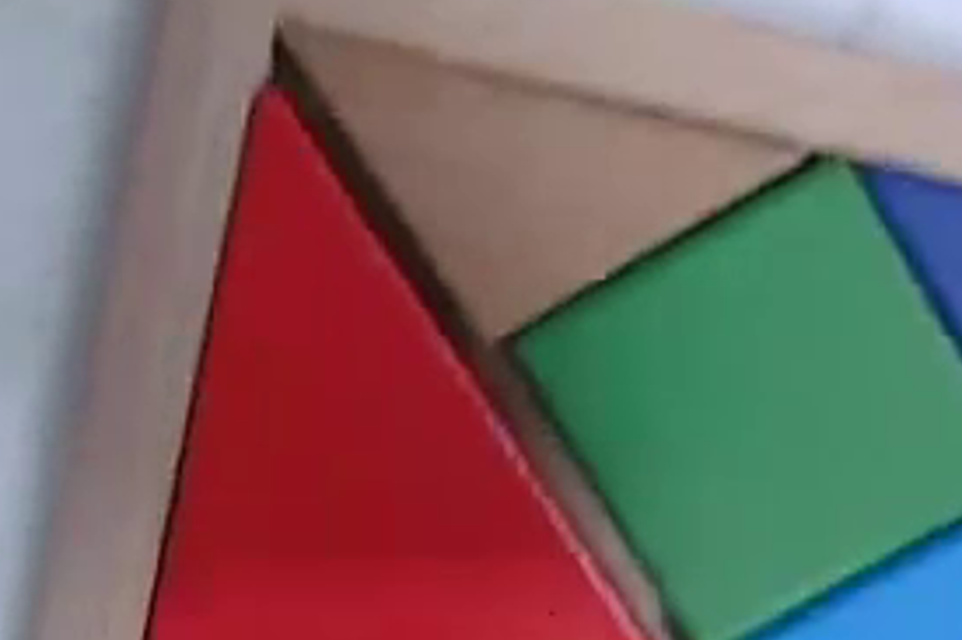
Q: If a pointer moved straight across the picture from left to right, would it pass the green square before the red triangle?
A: No.
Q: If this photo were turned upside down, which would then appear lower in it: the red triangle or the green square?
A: The green square.
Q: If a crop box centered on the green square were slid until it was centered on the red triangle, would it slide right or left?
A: Left.
